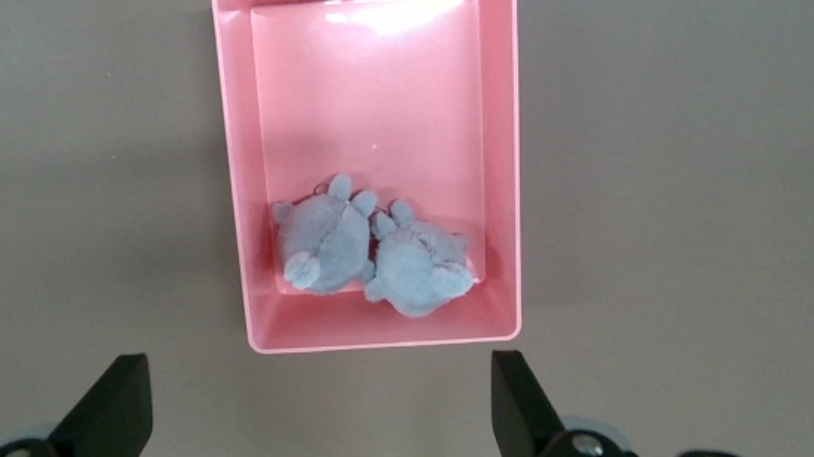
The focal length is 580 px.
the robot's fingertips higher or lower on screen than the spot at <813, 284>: lower
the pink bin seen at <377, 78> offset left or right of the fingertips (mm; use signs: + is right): +32
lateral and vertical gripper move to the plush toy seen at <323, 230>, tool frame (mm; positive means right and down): -19, +55
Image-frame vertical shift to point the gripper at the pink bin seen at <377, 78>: up
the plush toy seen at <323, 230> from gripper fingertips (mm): 367
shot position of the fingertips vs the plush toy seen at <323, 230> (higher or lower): lower
